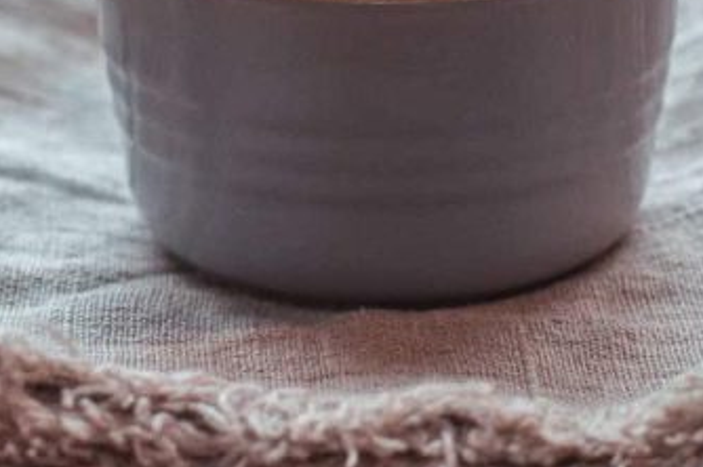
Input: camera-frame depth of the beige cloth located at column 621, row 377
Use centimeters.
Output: Approximately 51.0 cm.
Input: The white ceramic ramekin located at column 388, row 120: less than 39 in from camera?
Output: yes
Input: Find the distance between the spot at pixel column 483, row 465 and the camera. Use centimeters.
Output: It's 47.3 cm away.
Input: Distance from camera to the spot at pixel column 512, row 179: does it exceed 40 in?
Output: no
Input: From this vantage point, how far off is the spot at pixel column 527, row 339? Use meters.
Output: Somewhere near 0.522 m.
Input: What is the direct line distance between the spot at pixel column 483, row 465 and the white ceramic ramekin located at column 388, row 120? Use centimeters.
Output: 6.9 cm
